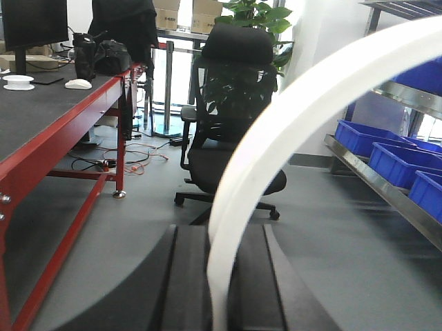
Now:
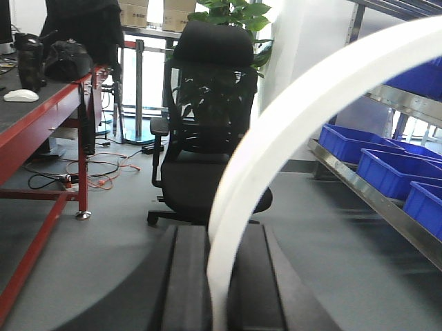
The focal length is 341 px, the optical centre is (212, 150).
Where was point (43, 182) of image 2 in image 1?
[84, 166]
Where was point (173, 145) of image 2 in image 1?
[199, 133]
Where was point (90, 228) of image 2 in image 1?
[125, 205]
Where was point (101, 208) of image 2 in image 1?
[134, 189]
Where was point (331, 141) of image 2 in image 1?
[346, 135]
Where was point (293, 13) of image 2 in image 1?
[313, 17]
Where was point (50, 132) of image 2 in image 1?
[100, 115]
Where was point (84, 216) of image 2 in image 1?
[120, 195]
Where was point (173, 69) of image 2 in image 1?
[199, 69]
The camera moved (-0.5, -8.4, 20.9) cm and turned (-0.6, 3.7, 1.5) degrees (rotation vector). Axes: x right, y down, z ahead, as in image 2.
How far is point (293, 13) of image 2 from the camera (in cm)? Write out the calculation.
In image 1: (313, 17)
Lens distortion: small
Without the rotation = (313, 17) rotated by (0.6, -3.7, -1.5) degrees = (286, 13)
Parallax in x = 286 − 293 = -7 px, too small to triangulate
Estimated depth ≈ 243.7 cm
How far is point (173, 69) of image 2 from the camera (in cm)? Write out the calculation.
In image 1: (199, 69)
Lens distortion: small
Without the rotation = (199, 69) rotated by (0.6, -3.7, -1.5) degrees = (175, 65)
Parallax in y = 65 − 69 = -4 px, too small to triangulate
Estimated depth ≈ 168.1 cm
